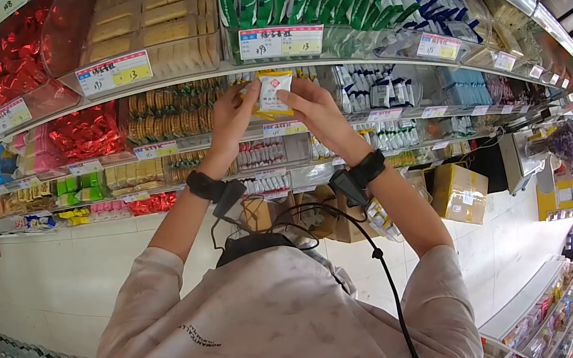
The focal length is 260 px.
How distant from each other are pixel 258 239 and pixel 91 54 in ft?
1.72

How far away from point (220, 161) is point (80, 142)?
45.3 cm

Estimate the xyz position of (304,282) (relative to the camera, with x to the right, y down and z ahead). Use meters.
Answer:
(0.039, 0.208, 0.483)

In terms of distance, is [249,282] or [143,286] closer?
[143,286]

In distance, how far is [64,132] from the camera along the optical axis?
45.3cm

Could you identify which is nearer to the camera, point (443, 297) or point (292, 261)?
point (443, 297)

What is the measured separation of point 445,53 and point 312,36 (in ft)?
0.83

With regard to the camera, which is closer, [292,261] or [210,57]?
[210,57]

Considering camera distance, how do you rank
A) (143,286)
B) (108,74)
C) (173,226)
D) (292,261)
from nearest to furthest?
(108,74) → (143,286) → (173,226) → (292,261)

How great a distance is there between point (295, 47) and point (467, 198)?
140.6 centimetres

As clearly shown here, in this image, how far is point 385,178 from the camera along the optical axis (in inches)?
15.44

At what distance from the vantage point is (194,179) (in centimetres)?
38.5

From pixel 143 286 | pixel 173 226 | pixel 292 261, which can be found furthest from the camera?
pixel 292 261

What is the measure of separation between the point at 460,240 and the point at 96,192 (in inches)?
95.46

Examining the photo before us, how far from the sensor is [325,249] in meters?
1.54

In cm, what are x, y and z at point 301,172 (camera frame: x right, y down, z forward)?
(6.7, -2.7, 115.8)

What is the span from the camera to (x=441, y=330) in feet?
0.72

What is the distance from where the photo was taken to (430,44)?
0.33 m

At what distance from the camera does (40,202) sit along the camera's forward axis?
66.3 cm

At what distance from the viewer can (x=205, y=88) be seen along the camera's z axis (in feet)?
1.95

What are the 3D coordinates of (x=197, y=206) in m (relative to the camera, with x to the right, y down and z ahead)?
(-0.145, 0.046, 0.401)

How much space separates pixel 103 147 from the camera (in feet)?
1.69

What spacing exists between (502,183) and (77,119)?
81.95 inches
